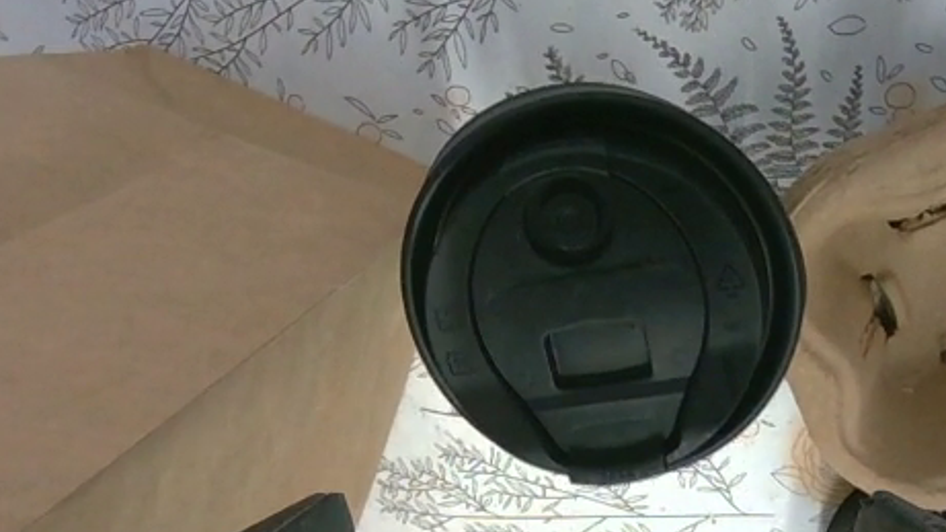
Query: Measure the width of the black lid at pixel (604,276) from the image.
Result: Approx. 85 millimeters
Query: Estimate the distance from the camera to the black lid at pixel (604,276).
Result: Approx. 180 millimeters
